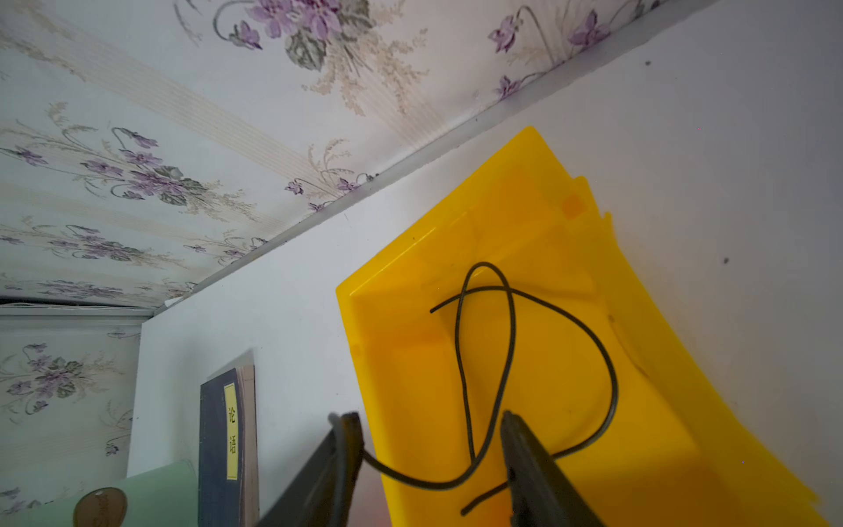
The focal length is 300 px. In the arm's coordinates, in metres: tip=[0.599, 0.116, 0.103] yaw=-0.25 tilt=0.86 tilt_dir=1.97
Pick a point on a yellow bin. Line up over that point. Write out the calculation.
Yellow bin: pixel (677, 467)
Where the gripper would land: (518, 382)
Error right in the image ≈ 0.068 m
Error up in the image ≈ -0.025 m
Image right, in the arm's axes = (cos(yaw), sin(yaw)) = (cos(-0.25), sin(-0.25)) = (0.969, -0.247)
Image up, in the arm's axes = (-sin(yaw), cos(yaw)) = (0.247, 0.969)
Move = error right * image right + error up * image up = 0.068 * (0.969, -0.247) + (-0.025) * (0.247, 0.969) = (0.060, -0.041) m
Target = tip + move = (0.599, 0.116) + (0.060, -0.041) = (0.659, 0.075) m
Distance to move = sqrt(0.060^2 + (-0.041)^2) = 0.073 m
Lined up before the move (within 0.02 m)? 0.073 >= 0.02, so no
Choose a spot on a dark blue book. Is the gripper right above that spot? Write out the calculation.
Dark blue book: pixel (226, 403)
Where the gripper would land: (518, 382)
Error right in the image ≈ -0.340 m
Error up in the image ≈ -0.058 m
Image right, in the arm's axes = (cos(yaw), sin(yaw)) = (cos(-0.25), sin(-0.25)) = (0.969, -0.247)
Image up, in the arm's axes = (-sin(yaw), cos(yaw)) = (0.247, 0.969)
Move = error right * image right + error up * image up = -0.340 * (0.969, -0.247) + (-0.058) * (0.247, 0.969) = (-0.344, 0.028) m
Target = tip + move = (0.599, 0.116) + (-0.344, 0.028) = (0.255, 0.144) m
Distance to move = sqrt((-0.344)^2 + 0.028^2) = 0.345 m
Lined up (within 0.02 m)? 0.345 >= 0.02, so no
